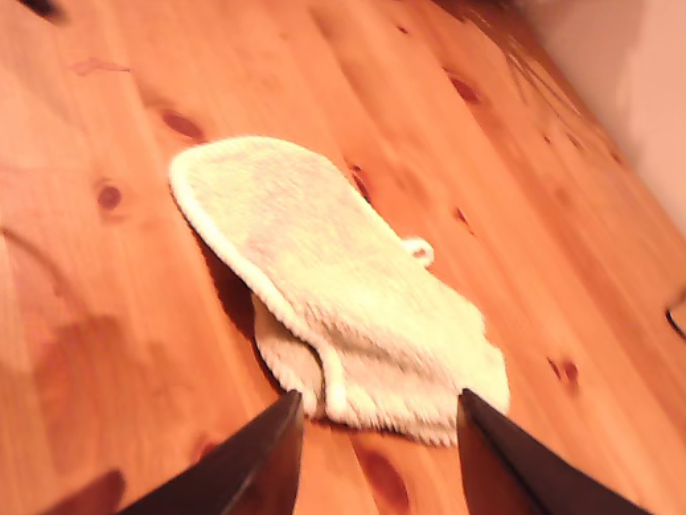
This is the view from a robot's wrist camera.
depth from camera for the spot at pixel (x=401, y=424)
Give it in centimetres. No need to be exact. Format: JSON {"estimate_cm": 33}
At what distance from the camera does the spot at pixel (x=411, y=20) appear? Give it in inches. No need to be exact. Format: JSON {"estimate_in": 26}
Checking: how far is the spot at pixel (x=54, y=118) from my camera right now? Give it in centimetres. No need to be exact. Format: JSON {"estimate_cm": 37}
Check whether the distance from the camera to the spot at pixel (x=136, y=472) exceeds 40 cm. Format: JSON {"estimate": false}
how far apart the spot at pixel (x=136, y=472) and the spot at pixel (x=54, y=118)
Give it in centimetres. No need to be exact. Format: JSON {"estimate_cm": 22}
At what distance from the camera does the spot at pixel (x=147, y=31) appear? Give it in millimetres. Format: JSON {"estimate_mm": 452}
